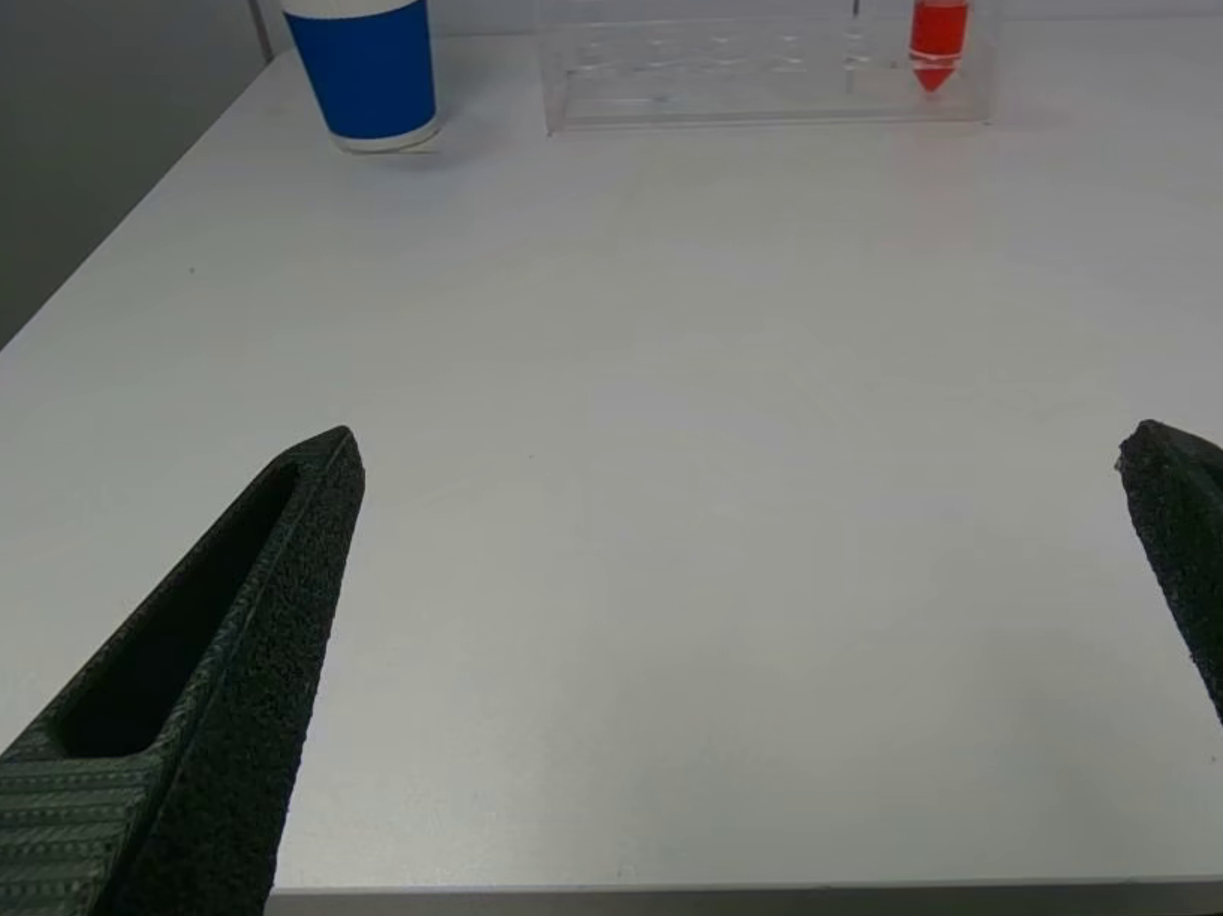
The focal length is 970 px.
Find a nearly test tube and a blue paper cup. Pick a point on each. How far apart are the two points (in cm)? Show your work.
Nearly test tube: at (936, 42), depth ≈ 49.8 cm
Blue paper cup: at (391, 57), depth ≈ 48.3 cm
Gap in the image plane ≈ 27.8 cm
Depth gap = 49.8 - 48.3 = 1.5 cm
Total distance = sqrt(gap in the image plane^2 + depth gap^2) = sqrt(27.8^2 + 1.5^2) = 27.8 cm
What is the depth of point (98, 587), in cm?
28.6
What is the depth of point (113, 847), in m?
0.067
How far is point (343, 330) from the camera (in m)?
0.383
